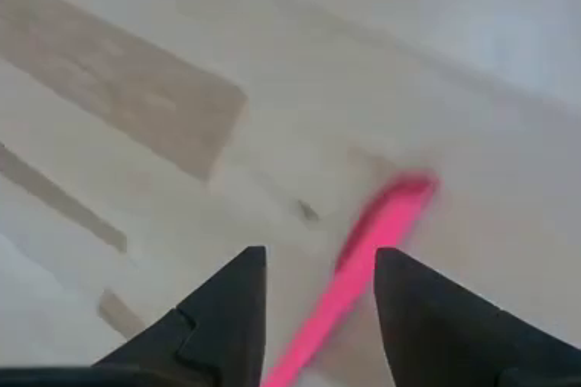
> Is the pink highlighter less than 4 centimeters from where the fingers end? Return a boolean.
False
